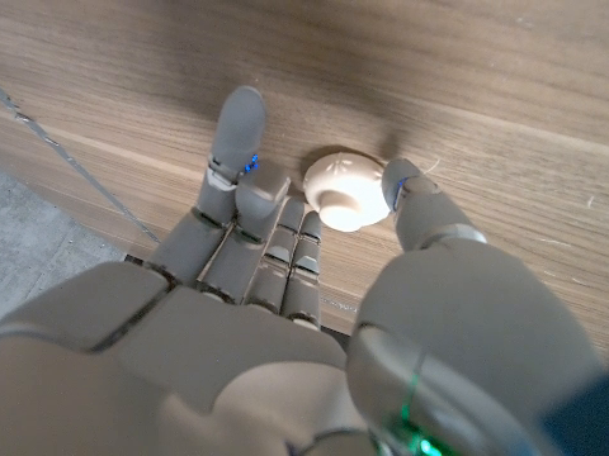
- Now find how far the spot at pixel (316, 194) is from the spot at pixel (555, 124). In centimeters, please.
- 10.0 centimeters
- Using depth, how far is the spot at pixel (34, 105) from the spot at pixel (141, 165) (centimeters)?
- 8.4 centimeters
- the depth at the spot at pixel (176, 100) (centimeters)?
- 16.0 centimeters
- Depth comparison between the spot at pixel (141, 165) and the spot at pixel (359, 194): which is farther?
- the spot at pixel (141, 165)
- What's the camera depth reading for the spot at pixel (510, 219) (centimeters)?
- 16.2 centimeters
- Looking at this photo, what's the depth of the spot at pixel (555, 124) (centimeters)?
- 11.3 centimeters
- Which object, the spot at pixel (34, 105) or the spot at pixel (316, 194), has more distance to the camera?
- the spot at pixel (34, 105)
